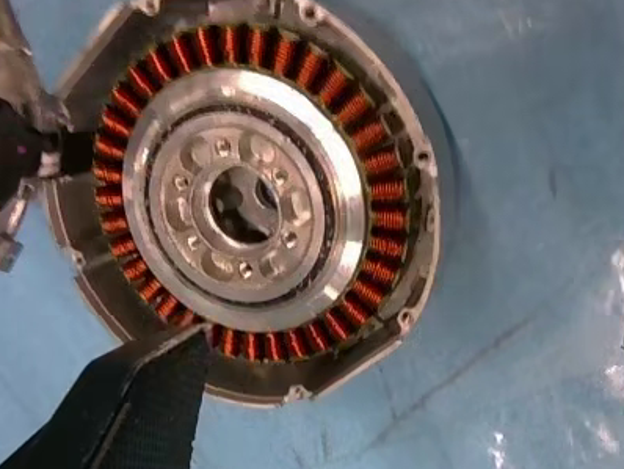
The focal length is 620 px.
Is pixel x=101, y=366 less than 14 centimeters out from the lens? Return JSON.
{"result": true}
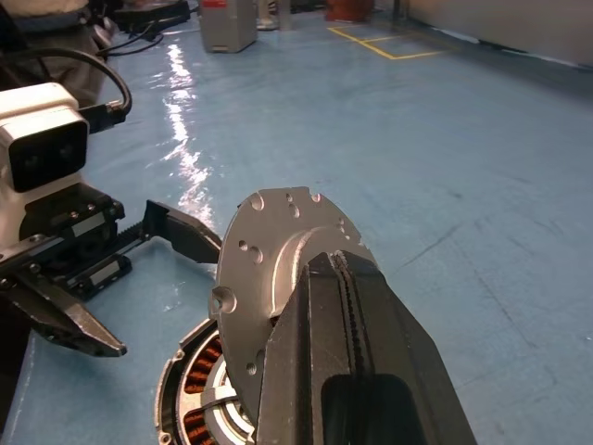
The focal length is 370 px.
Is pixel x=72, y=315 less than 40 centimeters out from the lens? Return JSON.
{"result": true}
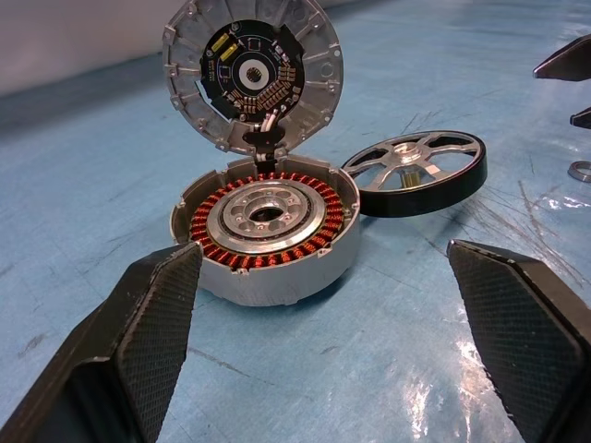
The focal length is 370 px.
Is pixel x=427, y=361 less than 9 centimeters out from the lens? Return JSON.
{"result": false}
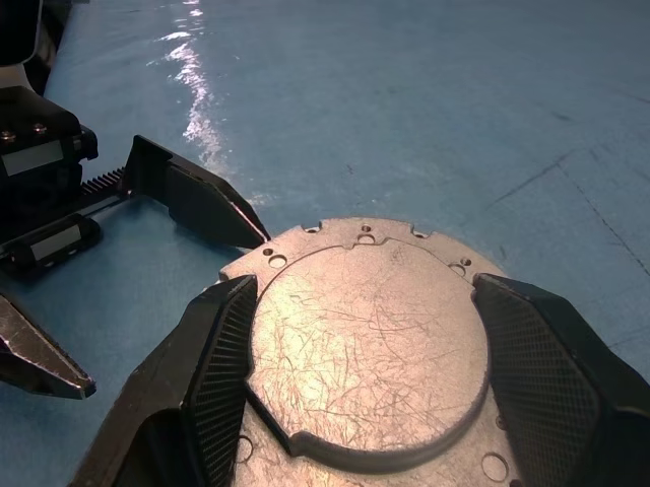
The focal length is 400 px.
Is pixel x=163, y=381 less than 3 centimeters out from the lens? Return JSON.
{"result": false}
